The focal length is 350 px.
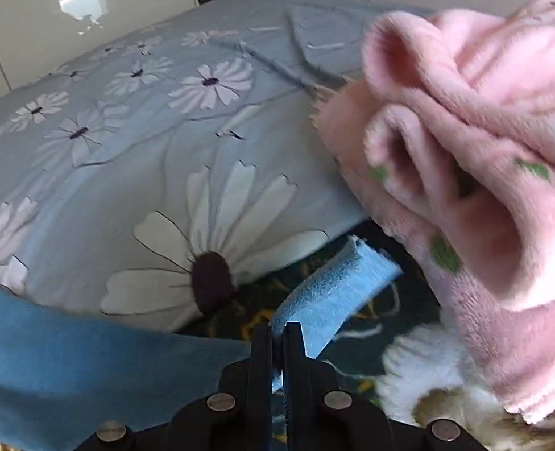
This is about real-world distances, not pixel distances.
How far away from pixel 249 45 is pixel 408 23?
0.483 meters

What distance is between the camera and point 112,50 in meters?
0.977

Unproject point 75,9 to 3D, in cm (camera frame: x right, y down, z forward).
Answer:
(-94.0, -104.0, 121.3)

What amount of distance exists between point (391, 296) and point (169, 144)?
10.37 inches

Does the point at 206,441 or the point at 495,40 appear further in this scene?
the point at 495,40

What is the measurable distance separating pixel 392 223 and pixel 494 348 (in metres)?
0.074

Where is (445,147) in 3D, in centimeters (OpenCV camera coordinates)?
(6.2, -2.9, 11.6)

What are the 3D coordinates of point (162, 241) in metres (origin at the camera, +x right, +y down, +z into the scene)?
(-0.082, 0.011, 0.238)

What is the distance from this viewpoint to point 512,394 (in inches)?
3.84

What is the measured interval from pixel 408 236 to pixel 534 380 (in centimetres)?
8.2

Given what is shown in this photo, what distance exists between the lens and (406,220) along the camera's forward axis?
147 millimetres

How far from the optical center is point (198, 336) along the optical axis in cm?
18.6

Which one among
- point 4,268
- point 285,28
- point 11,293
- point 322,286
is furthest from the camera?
point 285,28

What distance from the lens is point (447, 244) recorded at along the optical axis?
0.416 feet

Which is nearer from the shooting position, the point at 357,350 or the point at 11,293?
the point at 357,350

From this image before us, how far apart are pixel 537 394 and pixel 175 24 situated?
1.243 meters

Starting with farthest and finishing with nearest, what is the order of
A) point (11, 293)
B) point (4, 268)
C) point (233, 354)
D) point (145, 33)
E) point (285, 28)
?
point (145, 33) → point (285, 28) → point (4, 268) → point (11, 293) → point (233, 354)

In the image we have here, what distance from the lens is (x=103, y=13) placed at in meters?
1.303

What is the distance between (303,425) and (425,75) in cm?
13.8

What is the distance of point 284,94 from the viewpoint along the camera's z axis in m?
0.388

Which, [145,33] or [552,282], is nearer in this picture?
[552,282]

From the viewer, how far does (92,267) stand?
0.233m

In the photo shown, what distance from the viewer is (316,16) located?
0.627 meters
